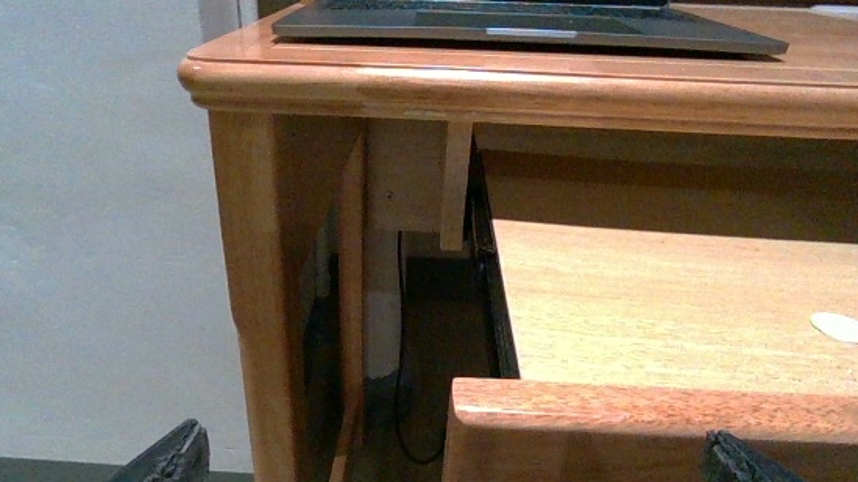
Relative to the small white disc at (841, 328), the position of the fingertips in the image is lower.
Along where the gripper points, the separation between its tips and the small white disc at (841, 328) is 15cm.
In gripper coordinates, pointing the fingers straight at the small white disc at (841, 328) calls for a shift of 18cm right and 7cm down.
